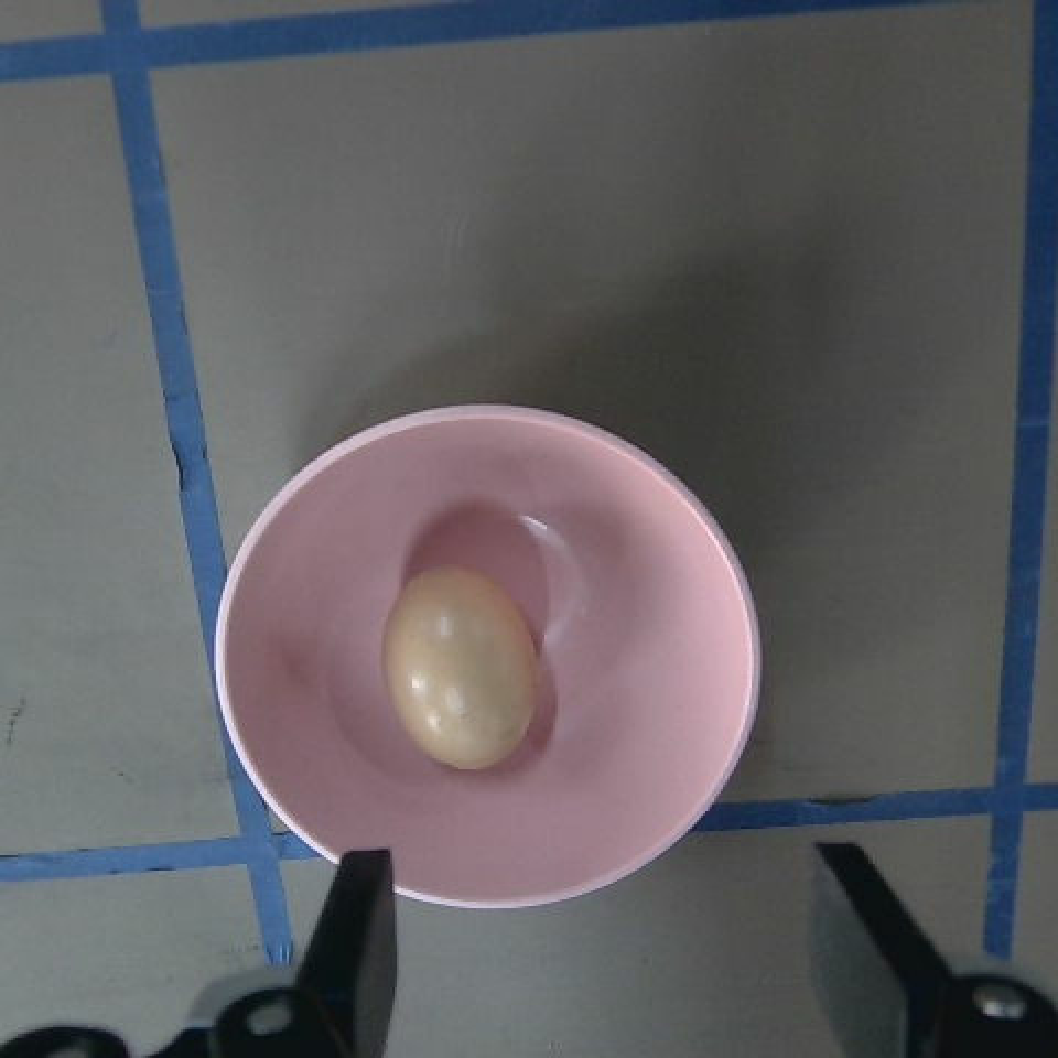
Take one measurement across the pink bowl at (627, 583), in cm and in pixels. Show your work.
Physical size ≈ 13.4 cm
Opposite edges: (249, 535), (728, 775)
Apparent size = √((728 − 249)² + (775 − 535)²) = 536 px
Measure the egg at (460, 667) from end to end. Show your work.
Physical size ≈ 5.7 cm
Opposite edges: (460, 567), (460, 768)
Apparent size = 768 − 567 = 201 px
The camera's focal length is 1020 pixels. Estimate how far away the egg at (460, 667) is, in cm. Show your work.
Distance from the camera = focal length × physical size ÷ apparent size = 1020 × 5.7 ÷ 201 = 28.9 cm
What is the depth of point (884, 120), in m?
0.27
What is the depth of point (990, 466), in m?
0.29
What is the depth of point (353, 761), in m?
0.29
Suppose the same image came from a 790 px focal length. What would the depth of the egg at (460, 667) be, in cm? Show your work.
Distance from the camera = focal length × physical size ÷ apparent size = 790 × 5.7 ÷ 201 = 22.4 cm
